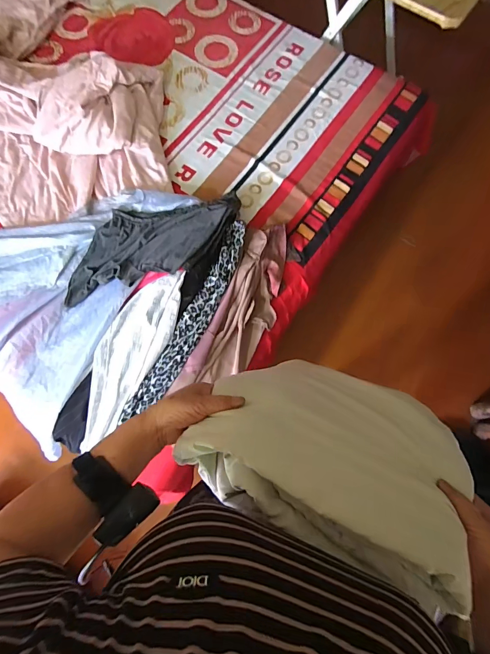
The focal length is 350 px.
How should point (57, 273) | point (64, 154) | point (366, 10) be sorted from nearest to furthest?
point (57, 273) < point (64, 154) < point (366, 10)

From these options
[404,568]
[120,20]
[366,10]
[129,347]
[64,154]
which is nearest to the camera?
[404,568]

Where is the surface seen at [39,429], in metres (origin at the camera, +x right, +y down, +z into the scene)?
(-0.543, 0.271, 0.920)

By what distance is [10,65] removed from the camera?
1159mm

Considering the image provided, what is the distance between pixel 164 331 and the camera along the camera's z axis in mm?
895

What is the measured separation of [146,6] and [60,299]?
1.199m

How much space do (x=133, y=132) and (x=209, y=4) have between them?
0.697 m

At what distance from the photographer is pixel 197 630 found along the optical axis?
218 mm

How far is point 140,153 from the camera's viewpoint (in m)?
1.089

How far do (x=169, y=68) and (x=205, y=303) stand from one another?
90.6 cm

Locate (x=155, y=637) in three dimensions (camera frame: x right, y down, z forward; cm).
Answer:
(-5.5, 19.0, 21.1)

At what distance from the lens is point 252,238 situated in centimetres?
98.8

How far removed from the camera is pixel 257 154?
1.127 m

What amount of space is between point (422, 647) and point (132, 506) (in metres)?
0.293

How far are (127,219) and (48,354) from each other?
431mm

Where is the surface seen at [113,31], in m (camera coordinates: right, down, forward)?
(-0.485, -1.085, 1.298)

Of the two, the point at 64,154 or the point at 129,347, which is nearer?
the point at 129,347

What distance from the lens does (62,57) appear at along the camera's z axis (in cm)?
128.0

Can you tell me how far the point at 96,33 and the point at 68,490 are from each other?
1.595m

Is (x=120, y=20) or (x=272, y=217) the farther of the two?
(x=120, y=20)

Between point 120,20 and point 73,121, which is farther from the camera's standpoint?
point 120,20

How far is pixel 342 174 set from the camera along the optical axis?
3.658 ft

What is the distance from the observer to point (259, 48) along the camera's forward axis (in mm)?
1269
